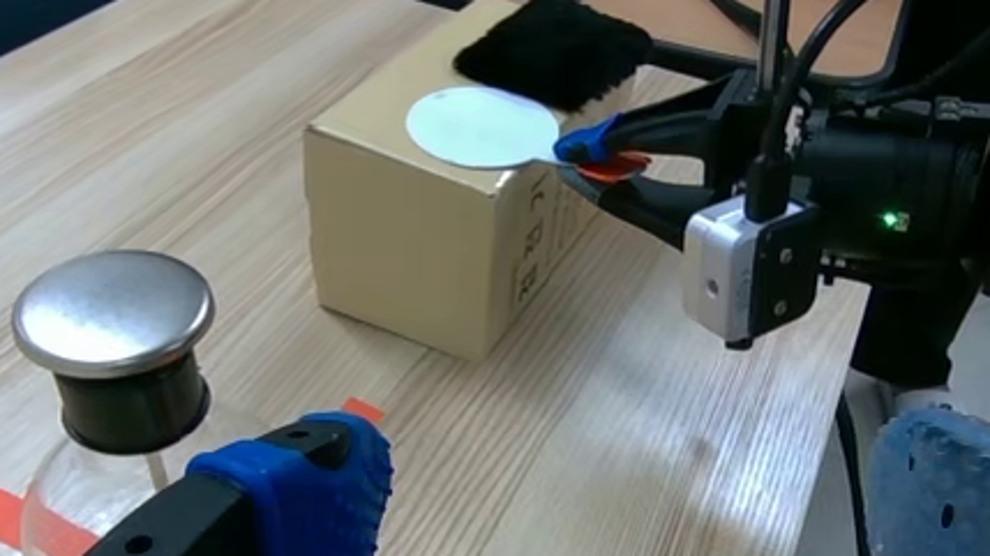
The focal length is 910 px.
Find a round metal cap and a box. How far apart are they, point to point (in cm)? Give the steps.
Round metal cap: pixel (111, 314), depth: about 23.5 cm
Box: pixel (435, 248), depth: about 41.7 cm
Gap in the image plane: about 7.9 cm
Depth gap = 41.7 - 23.5 = 18.2 cm
Total distance = sqrt(gap in the image plane^2 + depth gap^2) = sqrt(7.9^2 + 18.2^2) = 19.8 cm
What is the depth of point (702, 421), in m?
0.45
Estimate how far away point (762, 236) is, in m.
0.28
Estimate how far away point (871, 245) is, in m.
0.34
